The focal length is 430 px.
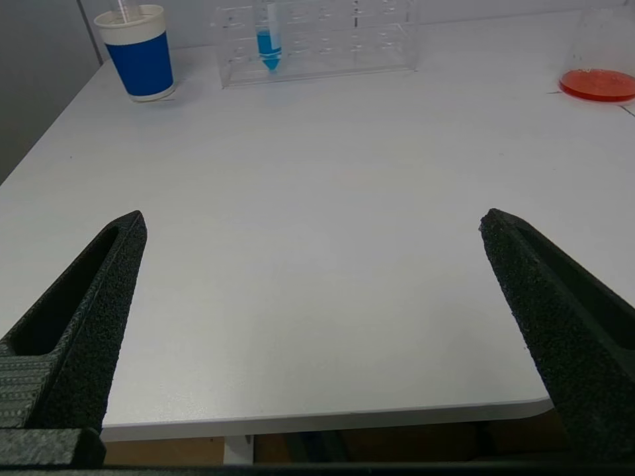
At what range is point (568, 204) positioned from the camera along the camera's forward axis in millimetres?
332

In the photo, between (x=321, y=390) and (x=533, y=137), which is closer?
(x=321, y=390)

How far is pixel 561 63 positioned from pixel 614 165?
22.9cm

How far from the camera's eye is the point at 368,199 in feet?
1.14

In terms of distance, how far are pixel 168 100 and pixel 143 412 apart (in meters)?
0.41

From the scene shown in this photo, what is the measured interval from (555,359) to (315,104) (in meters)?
0.43

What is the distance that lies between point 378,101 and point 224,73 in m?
0.20

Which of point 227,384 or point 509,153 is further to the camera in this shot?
point 509,153

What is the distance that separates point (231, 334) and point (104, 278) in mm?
172

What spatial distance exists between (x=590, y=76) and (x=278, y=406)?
457 mm

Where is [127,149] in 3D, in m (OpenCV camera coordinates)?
(-0.197, -0.092, 0.427)

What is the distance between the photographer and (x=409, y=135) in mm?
420

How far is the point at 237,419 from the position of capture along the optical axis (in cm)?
21.5

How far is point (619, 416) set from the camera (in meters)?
0.07

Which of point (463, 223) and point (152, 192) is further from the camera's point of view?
point (152, 192)

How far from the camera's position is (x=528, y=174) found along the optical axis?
363 mm

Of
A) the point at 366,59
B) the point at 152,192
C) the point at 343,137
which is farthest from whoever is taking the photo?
the point at 366,59

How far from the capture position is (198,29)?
0.65m

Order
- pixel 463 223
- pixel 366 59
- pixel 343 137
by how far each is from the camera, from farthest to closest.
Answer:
pixel 366 59 > pixel 343 137 > pixel 463 223

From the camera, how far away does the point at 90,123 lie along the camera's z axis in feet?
1.57

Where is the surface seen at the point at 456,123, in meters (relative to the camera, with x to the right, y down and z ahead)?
(0.136, -0.113, 0.433)

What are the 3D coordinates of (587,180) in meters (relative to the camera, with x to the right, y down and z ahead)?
(0.212, -0.046, 0.353)

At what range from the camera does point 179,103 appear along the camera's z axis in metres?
0.51
